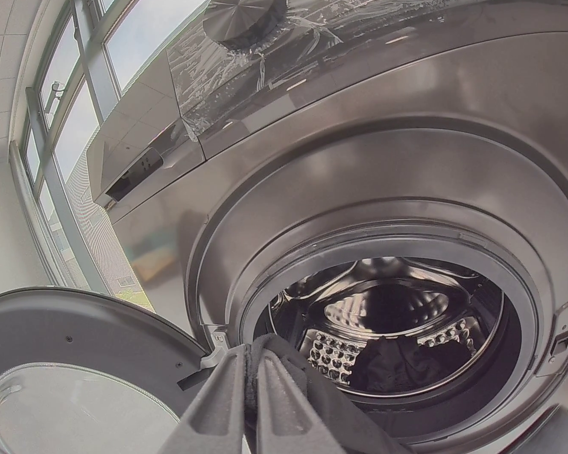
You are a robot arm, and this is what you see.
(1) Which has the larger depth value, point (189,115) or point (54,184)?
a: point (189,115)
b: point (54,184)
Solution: b: point (54,184)
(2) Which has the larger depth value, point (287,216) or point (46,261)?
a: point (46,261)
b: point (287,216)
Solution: a: point (46,261)
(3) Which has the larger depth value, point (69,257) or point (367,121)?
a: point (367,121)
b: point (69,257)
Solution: b: point (69,257)
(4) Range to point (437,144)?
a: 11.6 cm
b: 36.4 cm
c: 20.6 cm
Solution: a: 11.6 cm
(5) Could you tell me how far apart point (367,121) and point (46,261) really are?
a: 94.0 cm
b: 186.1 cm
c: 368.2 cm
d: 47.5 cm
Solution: c: 368.2 cm
